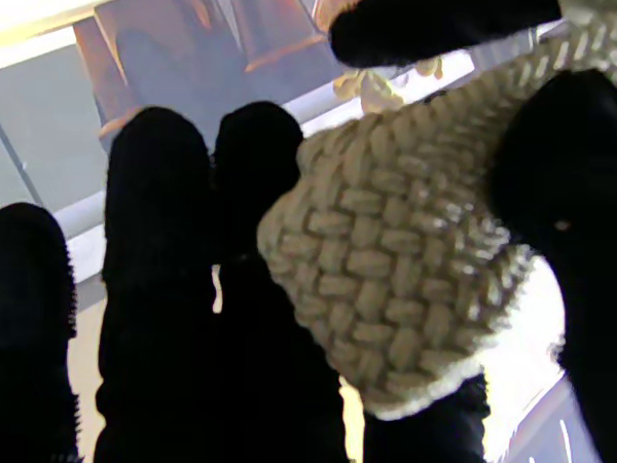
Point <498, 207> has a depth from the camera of 8 centimeters.
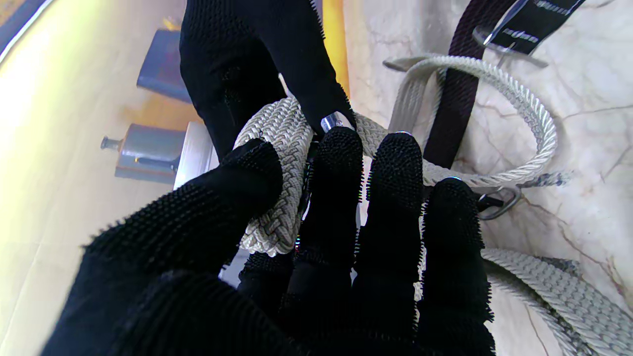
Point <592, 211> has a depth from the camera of 15 centimeters.
